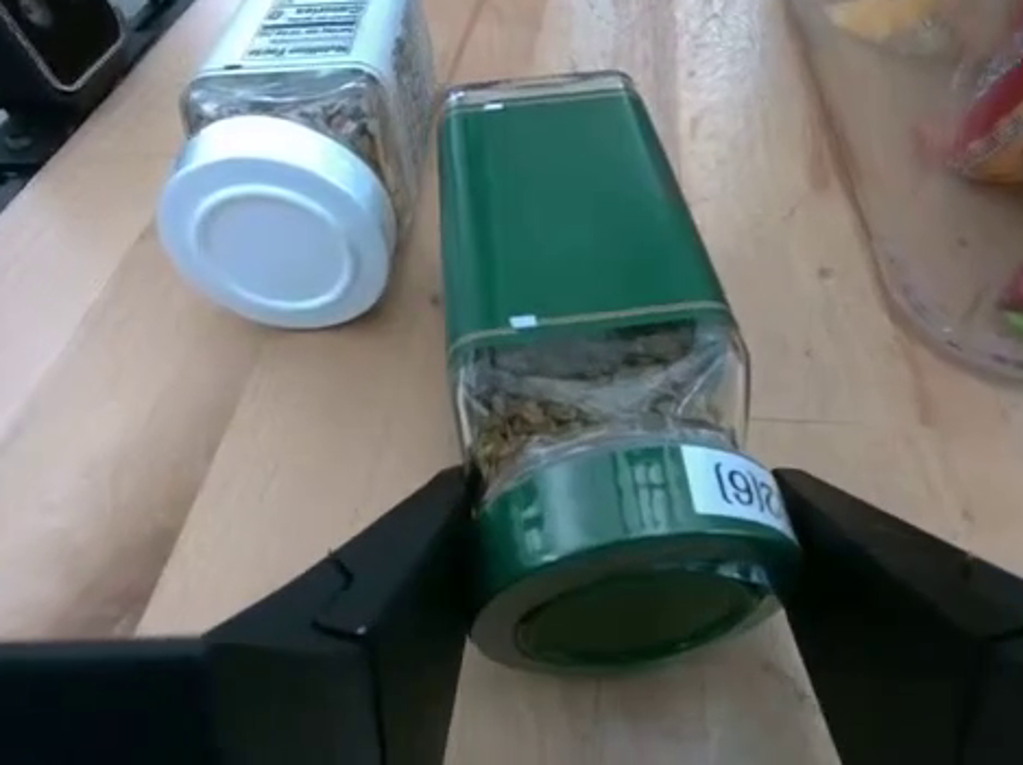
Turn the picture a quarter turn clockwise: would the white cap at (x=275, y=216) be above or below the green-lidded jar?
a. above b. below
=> a
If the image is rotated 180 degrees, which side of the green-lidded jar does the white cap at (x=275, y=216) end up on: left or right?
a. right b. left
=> a
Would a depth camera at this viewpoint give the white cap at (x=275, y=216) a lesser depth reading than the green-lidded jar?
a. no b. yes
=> a
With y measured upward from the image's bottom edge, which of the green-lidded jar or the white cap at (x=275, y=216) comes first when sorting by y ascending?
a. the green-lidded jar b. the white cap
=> a
